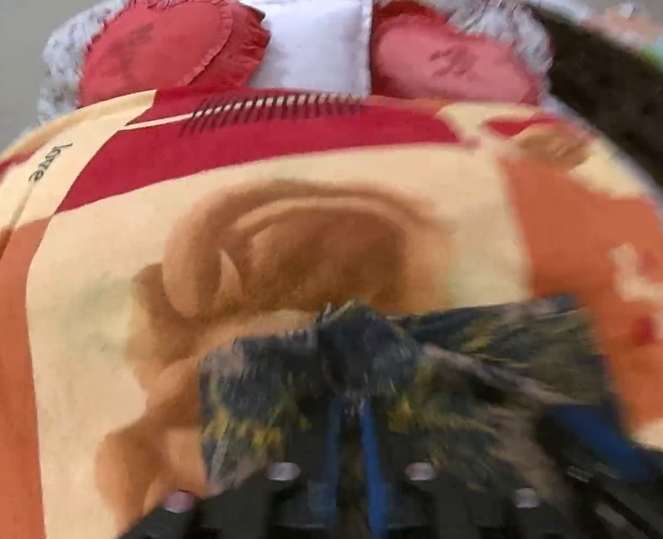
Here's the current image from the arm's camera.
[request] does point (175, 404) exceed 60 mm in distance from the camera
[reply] Yes.
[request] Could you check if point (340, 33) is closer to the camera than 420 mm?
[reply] No.
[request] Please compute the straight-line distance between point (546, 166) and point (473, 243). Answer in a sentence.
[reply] The actual distance between point (546, 166) and point (473, 243) is close to 154 mm.
